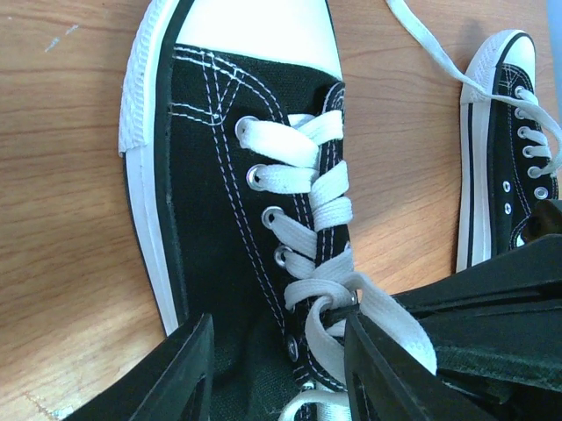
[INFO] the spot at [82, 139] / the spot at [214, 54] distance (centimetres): 5.4
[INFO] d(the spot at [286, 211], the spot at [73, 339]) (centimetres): 8.4
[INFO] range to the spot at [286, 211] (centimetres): 12.4
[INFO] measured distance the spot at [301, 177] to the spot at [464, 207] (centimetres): 22.0
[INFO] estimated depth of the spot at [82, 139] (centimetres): 11.8
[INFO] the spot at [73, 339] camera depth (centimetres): 11.4
